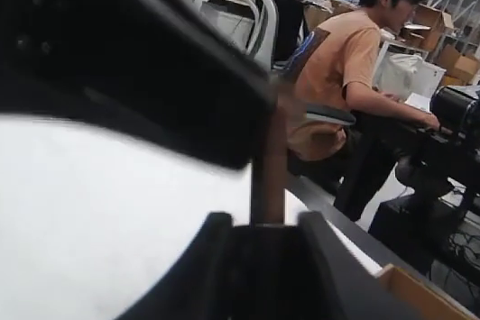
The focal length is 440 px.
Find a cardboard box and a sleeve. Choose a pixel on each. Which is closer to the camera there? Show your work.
Cardboard box: pixel (460, 67), depth ≈ 562.1 cm
Sleeve: pixel (363, 46), depth ≈ 150.0 cm
Compare the depths: 150.0 < 562.1
Answer: sleeve
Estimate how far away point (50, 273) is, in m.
0.40
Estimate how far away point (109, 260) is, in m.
0.44
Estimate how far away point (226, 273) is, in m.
0.10
